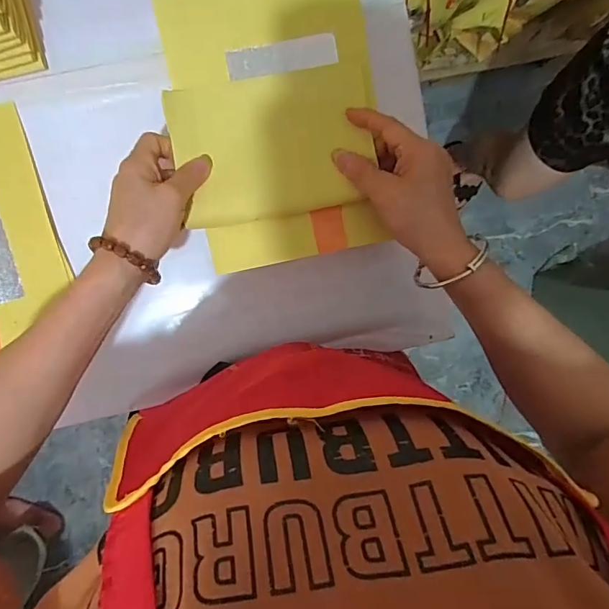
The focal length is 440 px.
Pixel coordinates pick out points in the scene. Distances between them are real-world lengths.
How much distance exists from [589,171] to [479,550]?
5.092 ft

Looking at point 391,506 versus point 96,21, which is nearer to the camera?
point 391,506

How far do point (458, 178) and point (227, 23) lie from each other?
112.7cm

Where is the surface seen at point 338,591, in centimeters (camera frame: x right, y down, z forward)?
(1.1, 10.0, 16.4)

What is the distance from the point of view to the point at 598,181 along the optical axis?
142.0cm

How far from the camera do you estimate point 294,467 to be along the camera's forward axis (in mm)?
192

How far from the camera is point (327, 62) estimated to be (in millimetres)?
353

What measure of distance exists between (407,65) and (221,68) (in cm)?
18.7

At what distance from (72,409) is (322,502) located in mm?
416

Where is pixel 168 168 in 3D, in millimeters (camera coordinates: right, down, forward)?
(-108, -108, 338)

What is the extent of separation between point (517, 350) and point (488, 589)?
0.686 ft

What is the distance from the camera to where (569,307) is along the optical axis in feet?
3.803

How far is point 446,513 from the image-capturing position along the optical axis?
0.179 metres

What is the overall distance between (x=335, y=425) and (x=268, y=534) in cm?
5.6

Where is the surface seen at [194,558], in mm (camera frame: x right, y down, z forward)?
(-41, 92, 165)

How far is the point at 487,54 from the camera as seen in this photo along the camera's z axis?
1.166 m

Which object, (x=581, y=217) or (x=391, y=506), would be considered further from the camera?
(x=581, y=217)

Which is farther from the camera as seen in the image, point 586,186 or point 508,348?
point 586,186

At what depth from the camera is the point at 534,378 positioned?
33.7cm

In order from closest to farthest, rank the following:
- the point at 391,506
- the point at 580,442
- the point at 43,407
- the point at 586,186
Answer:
1. the point at 391,506
2. the point at 43,407
3. the point at 580,442
4. the point at 586,186

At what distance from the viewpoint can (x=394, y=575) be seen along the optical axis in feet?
0.550

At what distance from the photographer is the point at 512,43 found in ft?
3.904

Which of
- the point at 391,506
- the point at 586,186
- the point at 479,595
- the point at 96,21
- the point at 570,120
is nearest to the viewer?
the point at 479,595
